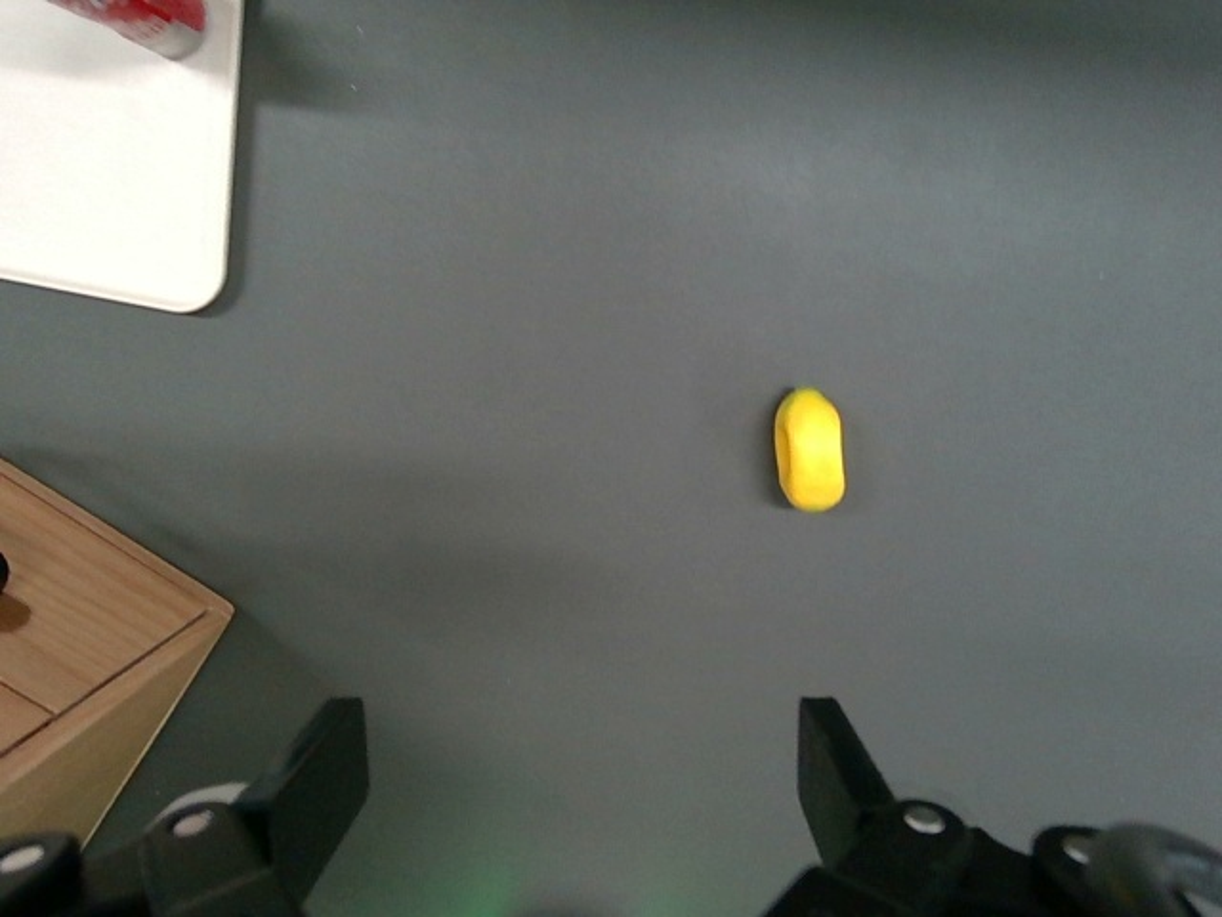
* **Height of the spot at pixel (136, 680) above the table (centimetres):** 11.2
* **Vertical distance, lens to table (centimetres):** 52.1
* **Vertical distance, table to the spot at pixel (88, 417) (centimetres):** 0.0
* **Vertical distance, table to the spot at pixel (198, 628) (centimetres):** 4.1
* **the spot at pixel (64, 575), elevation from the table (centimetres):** 7.1
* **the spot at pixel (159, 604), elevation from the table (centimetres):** 4.4
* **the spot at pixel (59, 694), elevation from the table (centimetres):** 15.0
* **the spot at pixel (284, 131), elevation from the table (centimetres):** 0.0
